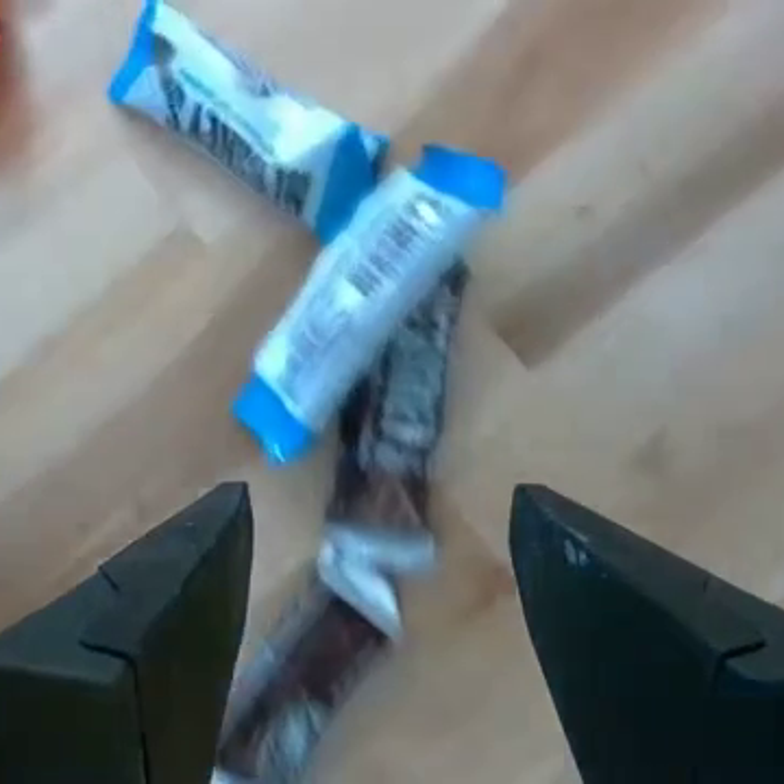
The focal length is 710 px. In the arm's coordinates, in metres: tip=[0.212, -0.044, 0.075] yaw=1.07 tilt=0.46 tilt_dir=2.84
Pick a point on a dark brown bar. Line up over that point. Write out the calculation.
Dark brown bar: pixel (386, 447)
Where the gripper would land: (393, 497)
Error right in the picture ≈ -0.002 m
Error up in the picture ≈ 0.014 m
Picture right, in the arm's axes = (cos(yaw), sin(yaw)) = (cos(1.07), sin(1.07)) = (0.480, 0.877)
Picture up, in the arm's axes = (-sin(yaw), cos(yaw)) = (-0.877, 0.480)
Move = error right · picture right + error up · picture up = -0.002 · (0.480, 0.877) + 0.014 · (-0.877, 0.480) = (-0.013, 0.005) m
Goal = tip + move = (0.212, -0.044) + (-0.013, 0.005) = (0.199, -0.039) m
Distance to move = √((-0.013)² + 0.005²) = 0.014 m
Lined up already (within 0.02 m)? 0.014 < 0.02, so yes
